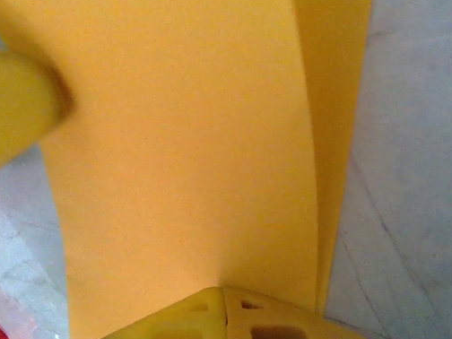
From the fingertips, how would one move along the gripper's axes to arrive at the sheet @ (201, 128)?
A. left by 0.006 metres, then up by 0.050 metres, then back by 0.003 metres
B. left by 0.006 metres, then down by 0.050 metres, then back by 0.003 metres
-> A
